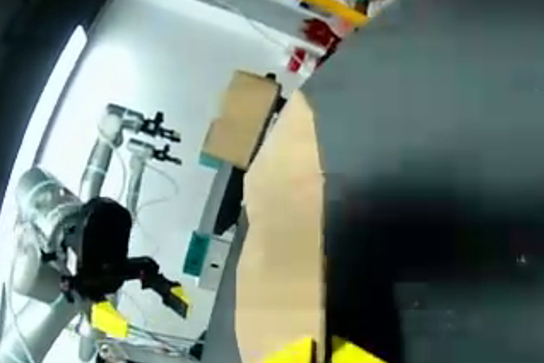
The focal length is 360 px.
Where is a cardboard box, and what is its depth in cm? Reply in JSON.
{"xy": [235, 134], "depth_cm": 131.5}
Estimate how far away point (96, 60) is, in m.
2.780
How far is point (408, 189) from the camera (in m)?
0.229
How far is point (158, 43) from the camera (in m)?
3.016
